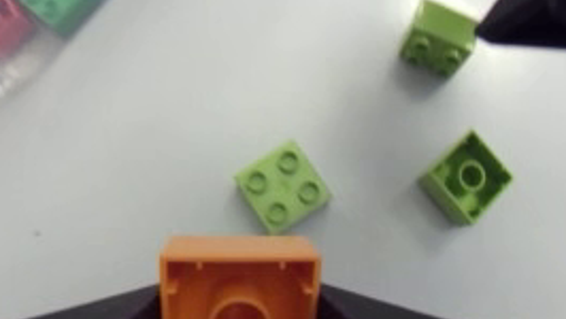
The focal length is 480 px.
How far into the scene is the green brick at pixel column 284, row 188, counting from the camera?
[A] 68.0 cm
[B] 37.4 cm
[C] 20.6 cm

C

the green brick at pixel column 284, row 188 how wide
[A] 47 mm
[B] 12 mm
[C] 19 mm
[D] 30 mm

D

